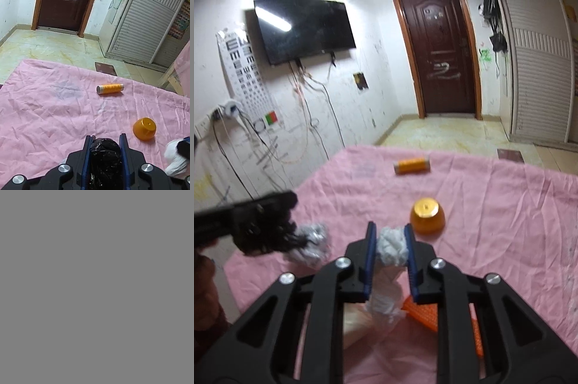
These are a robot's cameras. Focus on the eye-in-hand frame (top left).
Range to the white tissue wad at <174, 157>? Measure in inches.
6.4

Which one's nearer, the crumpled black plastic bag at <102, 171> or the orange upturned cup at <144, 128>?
crumpled black plastic bag

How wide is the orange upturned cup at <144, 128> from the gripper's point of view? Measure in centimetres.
4.1

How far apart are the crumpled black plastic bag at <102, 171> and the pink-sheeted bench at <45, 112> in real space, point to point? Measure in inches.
5.9

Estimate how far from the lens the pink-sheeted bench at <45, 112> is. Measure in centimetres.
21.7

